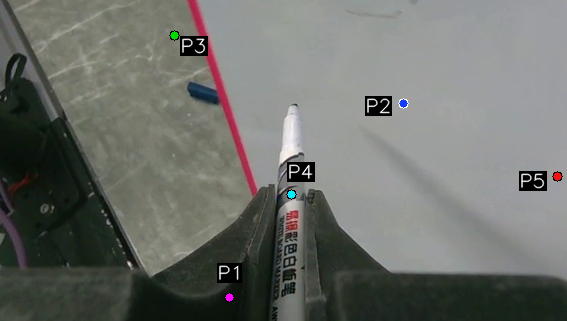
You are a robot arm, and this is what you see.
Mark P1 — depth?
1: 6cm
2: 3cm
1
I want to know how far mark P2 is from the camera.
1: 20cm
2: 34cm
1
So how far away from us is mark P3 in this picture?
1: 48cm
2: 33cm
1
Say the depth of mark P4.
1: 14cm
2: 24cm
1
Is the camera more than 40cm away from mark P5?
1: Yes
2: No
2
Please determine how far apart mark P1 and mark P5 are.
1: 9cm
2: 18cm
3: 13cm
2
